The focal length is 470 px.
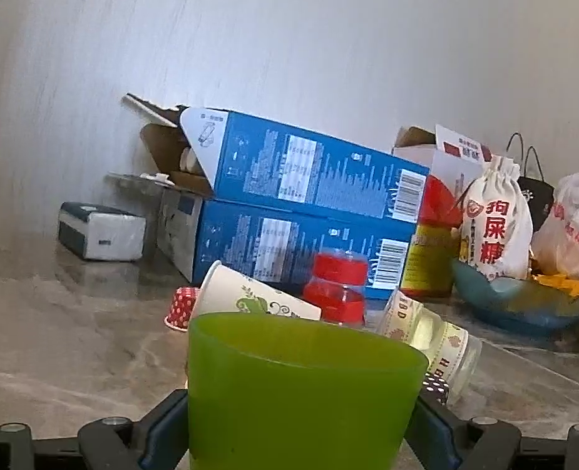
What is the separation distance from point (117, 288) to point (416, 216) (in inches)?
16.05

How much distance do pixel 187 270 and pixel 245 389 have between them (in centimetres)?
44.9

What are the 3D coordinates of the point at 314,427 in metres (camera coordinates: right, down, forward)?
(0.006, 0.044, 0.100)

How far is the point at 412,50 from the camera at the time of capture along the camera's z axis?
914mm

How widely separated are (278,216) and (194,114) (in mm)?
154

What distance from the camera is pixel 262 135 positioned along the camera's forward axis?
514 mm

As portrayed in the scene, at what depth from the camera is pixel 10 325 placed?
294mm

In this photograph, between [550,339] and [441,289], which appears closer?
[550,339]

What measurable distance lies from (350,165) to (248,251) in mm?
167

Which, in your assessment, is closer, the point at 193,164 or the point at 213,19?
the point at 193,164

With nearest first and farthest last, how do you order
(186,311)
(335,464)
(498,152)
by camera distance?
(335,464)
(186,311)
(498,152)

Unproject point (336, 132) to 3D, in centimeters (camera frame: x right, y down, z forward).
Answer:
(8.7, -19.4, 86.5)

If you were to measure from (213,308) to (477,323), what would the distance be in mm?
433

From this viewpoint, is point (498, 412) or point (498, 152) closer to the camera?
point (498, 412)

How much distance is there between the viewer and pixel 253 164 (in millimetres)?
516

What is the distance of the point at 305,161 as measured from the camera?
54.4 cm

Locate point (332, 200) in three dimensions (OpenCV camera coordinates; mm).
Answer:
(53, -42, 572)

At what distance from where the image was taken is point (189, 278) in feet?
1.72

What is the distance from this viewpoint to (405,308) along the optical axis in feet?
0.98

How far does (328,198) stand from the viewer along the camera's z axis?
1.867 feet

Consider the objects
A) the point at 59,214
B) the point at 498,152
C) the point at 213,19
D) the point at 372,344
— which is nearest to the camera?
the point at 372,344

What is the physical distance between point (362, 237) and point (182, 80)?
386mm

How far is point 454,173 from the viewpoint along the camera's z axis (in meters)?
0.85
